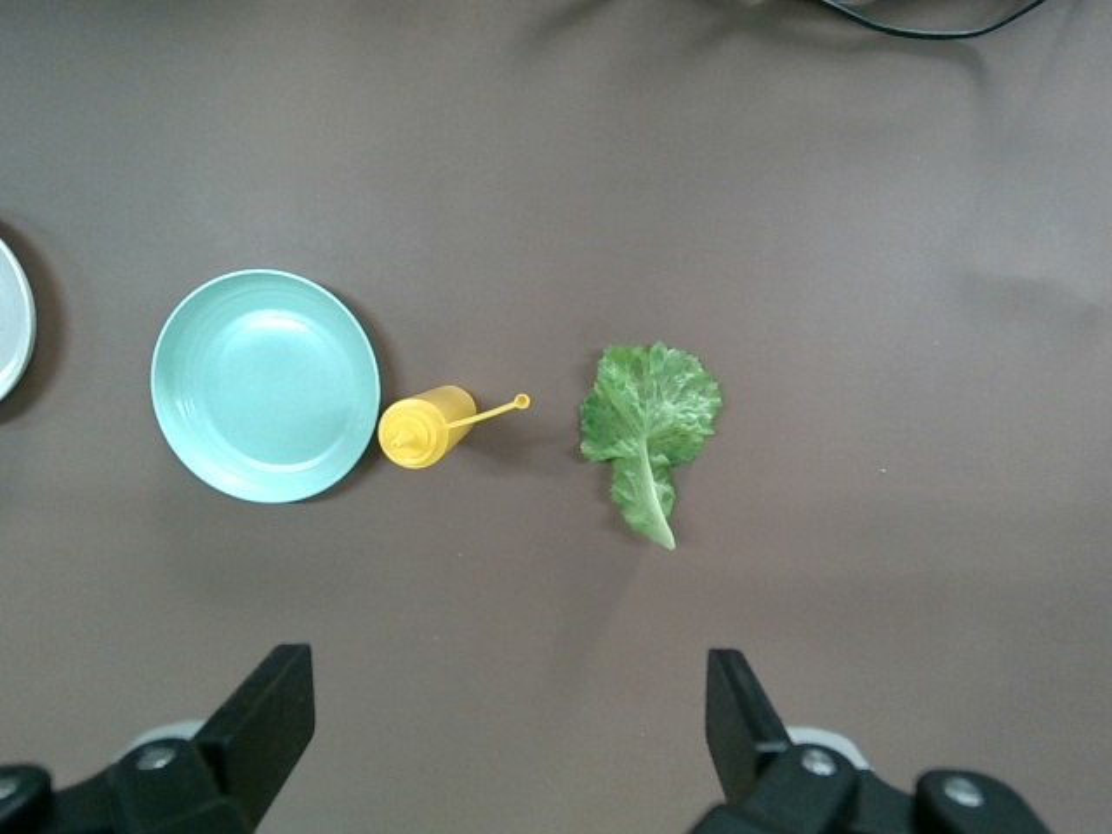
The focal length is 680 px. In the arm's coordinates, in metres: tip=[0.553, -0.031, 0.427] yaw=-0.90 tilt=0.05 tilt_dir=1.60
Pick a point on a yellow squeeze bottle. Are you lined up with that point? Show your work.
Yellow squeeze bottle: pixel (426, 430)
Where the gripper would land: (563, 445)
Gap right in the picture ~ -0.086 m
Gap up in the picture ~ 0.030 m
Picture right, in the arm's axes = (cos(yaw), sin(yaw)) = (cos(-0.90), sin(-0.90)) = (0.622, -0.783)
Picture up, in the arm's axes = (-sin(yaw), cos(yaw)) = (0.783, 0.622)
Move = gap right * picture right + gap up * picture up = -0.086 * (0.622, -0.783) + 0.030 * (0.783, 0.622) = (-0.030, 0.086) m
Target = tip + move = (0.553, -0.031) + (-0.030, 0.086) = (0.523, 0.055) m
Length of the move = sqrt((-0.030)**2 + 0.086**2) = 0.091 m
Lined up (within 0.02 m)? 0.091 >= 0.02, so no
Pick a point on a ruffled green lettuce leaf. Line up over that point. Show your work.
Ruffled green lettuce leaf: pixel (648, 419)
Where the gripper would land: (563, 445)
Gap right in the picture ~ 0.073 m
Gap up in the picture ~ 0.025 m
Picture right, in the arm's axes = (cos(yaw), sin(yaw)) = (cos(-0.90), sin(-0.90)) = (0.622, -0.783)
Picture up, in the arm's axes = (-sin(yaw), cos(yaw)) = (0.783, 0.622)
Move = gap right * picture right + gap up * picture up = 0.073 * (0.622, -0.783) + 0.025 * (0.783, 0.622) = (0.065, -0.042) m
Target = tip + move = (0.553, -0.031) + (0.065, -0.042) = (0.618, -0.073) m
Length of the move = sqrt(0.065**2 + (-0.042)**2) = 0.077 m
Lined up before moving (within 0.02 m)? 0.077 >= 0.02, so no
